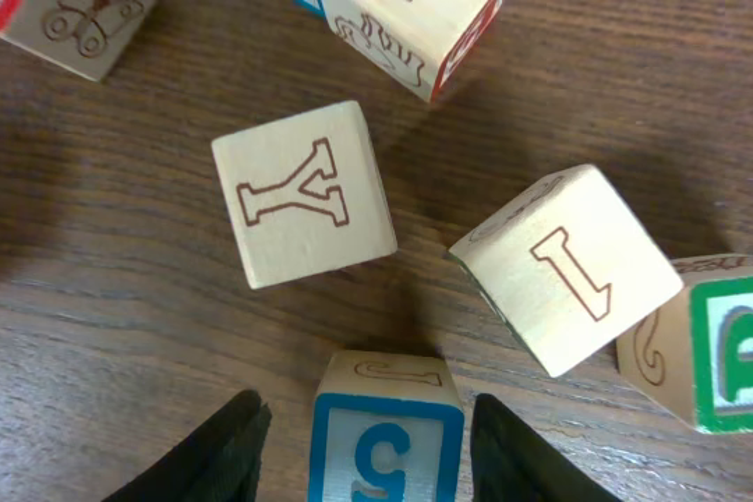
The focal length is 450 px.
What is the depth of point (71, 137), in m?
0.122
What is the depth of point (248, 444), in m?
0.086
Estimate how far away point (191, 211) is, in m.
0.121
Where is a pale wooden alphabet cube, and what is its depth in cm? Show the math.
Pixel: (568, 265)
Edges: (502, 316), (633, 217)
Span in pixels = sqrt((633 - 502)**2 + (316 - 217)**2) = 164 px
Real span ~ 3.0 cm
Depth = focal length * real span / span in pixels = 450 * 3.0 / 164 = 8.2 cm
